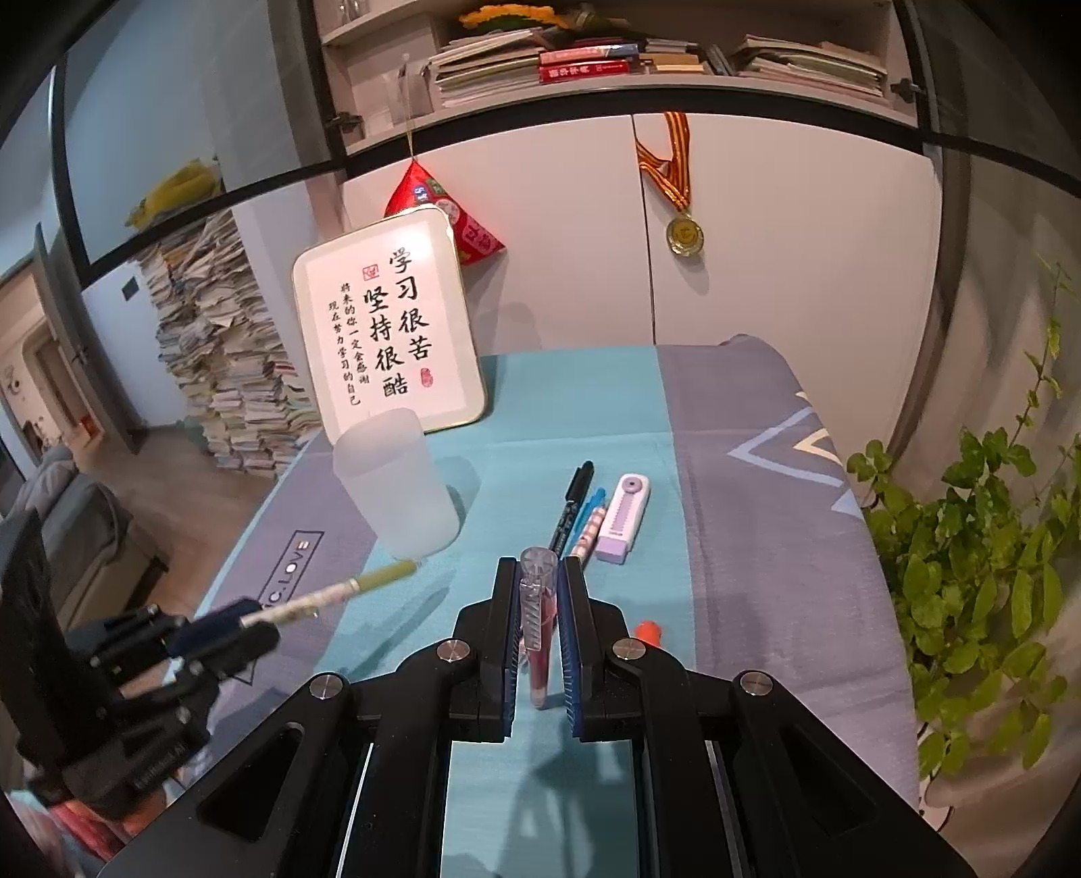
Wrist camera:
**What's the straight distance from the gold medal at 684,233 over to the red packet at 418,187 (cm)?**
It comes to 40.7 cm.

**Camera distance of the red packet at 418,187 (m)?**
It's roughly 0.514 m from the lens.

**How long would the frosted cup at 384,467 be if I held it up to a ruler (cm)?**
Somewhere around 11.3 cm.

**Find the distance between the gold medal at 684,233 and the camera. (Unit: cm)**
It's about 52.6 cm away.

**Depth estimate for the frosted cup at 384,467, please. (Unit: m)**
It's 0.254 m away.

